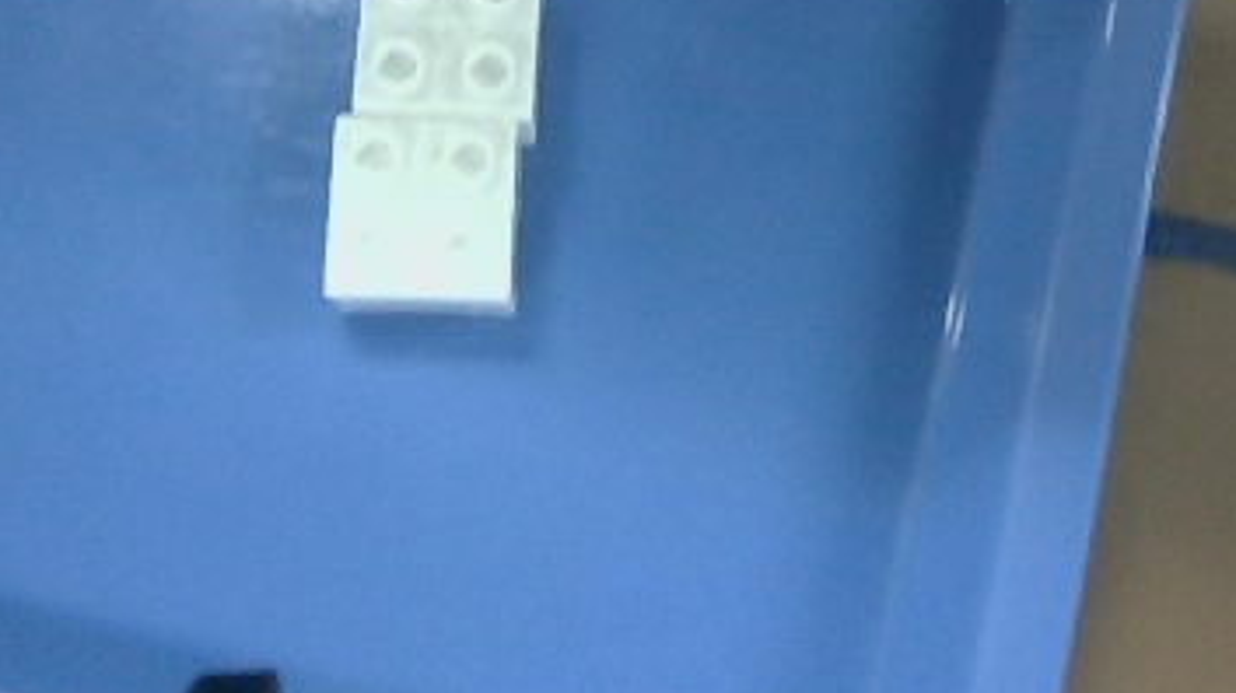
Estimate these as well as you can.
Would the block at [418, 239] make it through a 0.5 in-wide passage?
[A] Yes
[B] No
B
